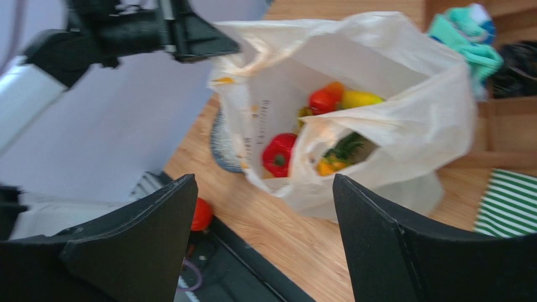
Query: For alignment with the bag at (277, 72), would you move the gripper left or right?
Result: right
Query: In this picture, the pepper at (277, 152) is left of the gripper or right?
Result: right
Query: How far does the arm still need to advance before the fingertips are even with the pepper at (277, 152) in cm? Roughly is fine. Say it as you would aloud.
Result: twenty-one centimetres
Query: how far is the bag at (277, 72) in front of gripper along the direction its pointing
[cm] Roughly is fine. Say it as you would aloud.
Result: twenty-nine centimetres
